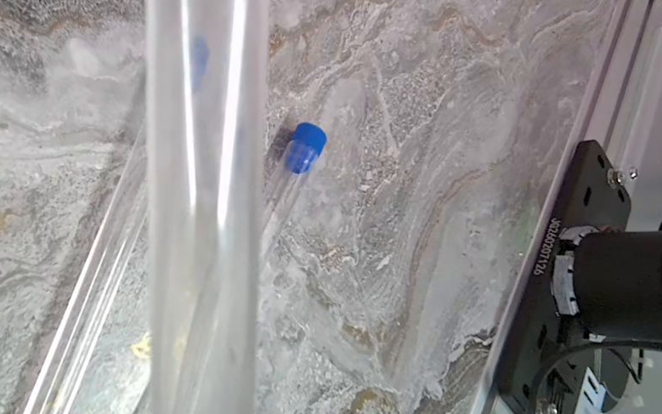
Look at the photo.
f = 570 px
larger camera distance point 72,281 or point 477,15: Point 477,15.
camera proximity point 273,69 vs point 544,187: Point 273,69.
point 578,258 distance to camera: 41.4 cm.
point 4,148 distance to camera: 18.3 cm.
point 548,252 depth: 42.3 cm.
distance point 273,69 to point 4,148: 13.2 cm.
